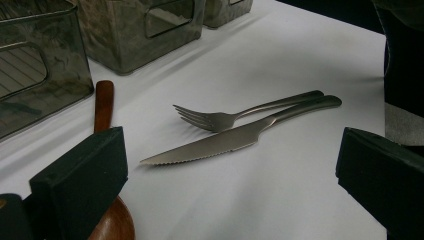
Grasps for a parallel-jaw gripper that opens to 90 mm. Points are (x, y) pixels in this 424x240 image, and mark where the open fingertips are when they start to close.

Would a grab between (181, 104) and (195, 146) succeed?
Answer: Yes

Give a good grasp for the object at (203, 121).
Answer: [[189, 98], [198, 151]]

